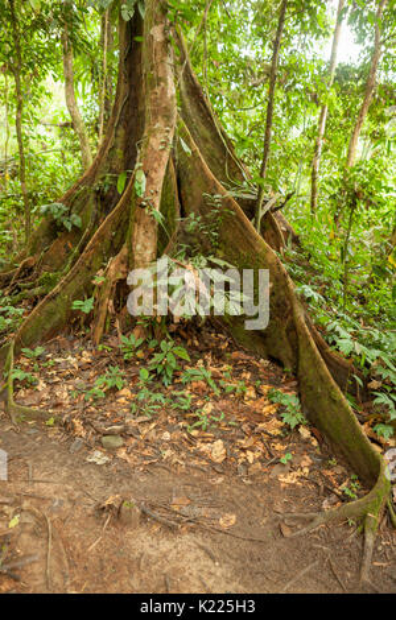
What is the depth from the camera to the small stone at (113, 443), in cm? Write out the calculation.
Edge pixels: (100, 442), (123, 442)
Real size across the view ≈ 16.7 cm
Size in pixels = 123 − 100 = 23 px
Focal length ≈ 380 px
Distance from the camera = focal length × real size ÷ size in pixels = 380 × 16.7 ÷ 23 = 275.9 cm
